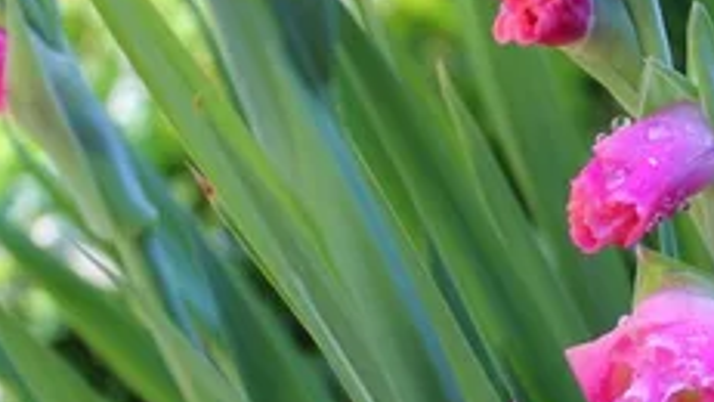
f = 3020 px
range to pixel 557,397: 66.2 centimeters
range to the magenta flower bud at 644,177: 69.3 centimeters
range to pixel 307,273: 67.0 centimeters
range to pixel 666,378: 69.2 centimeters
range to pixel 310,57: 64.0 centimeters
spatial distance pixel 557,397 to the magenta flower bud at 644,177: 6.1 centimeters
